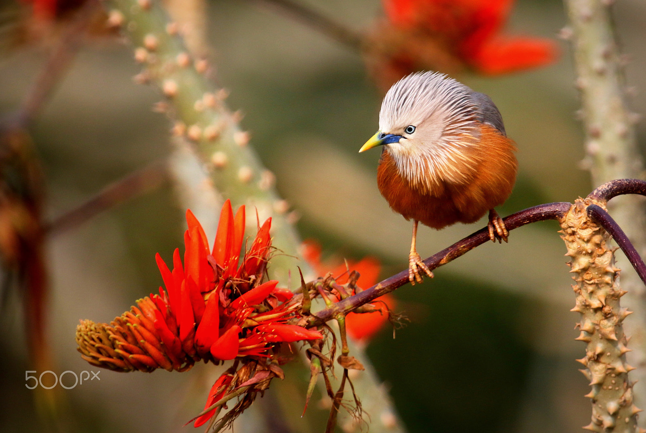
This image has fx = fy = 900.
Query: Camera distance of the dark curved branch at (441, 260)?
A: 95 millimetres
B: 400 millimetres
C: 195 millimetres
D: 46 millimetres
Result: B
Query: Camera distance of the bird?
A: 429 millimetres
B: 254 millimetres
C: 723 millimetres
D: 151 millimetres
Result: A
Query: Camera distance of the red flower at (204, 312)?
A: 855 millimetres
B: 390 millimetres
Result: B
